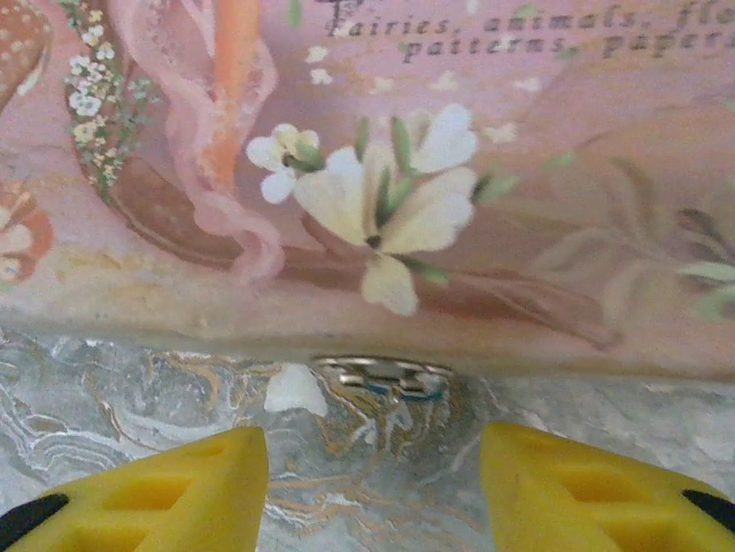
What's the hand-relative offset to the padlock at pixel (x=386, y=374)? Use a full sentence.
To touch the padlock at pixel (x=386, y=374), the robot must shift its gripper 0.2 cm to the right, 2.7 cm up and 1.1 cm back.
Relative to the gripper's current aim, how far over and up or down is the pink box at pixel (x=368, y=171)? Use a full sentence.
Before approaching the pink box at pixel (x=368, y=171), the arm must first move 0.1 cm to the left and 5.7 cm up.
